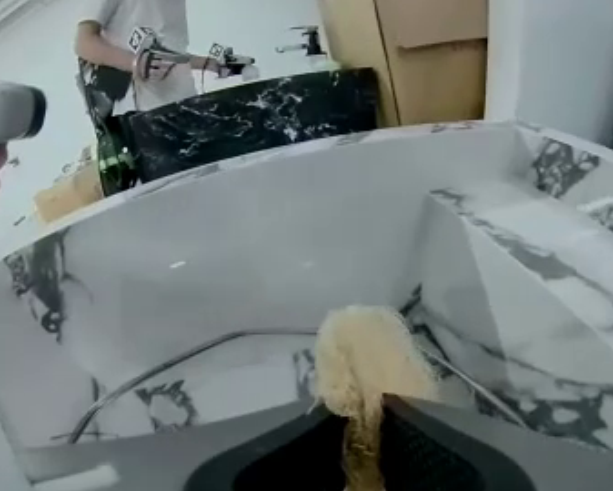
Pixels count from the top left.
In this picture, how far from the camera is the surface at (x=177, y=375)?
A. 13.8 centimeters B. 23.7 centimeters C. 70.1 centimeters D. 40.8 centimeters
B
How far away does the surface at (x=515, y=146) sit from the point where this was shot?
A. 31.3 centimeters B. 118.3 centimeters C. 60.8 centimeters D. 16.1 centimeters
D
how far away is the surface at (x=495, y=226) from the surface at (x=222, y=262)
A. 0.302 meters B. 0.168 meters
B
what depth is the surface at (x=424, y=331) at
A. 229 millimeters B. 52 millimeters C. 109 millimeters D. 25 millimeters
A
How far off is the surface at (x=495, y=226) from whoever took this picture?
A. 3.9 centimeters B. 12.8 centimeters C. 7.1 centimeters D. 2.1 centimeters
B
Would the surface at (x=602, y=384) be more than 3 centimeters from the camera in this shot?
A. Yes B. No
A
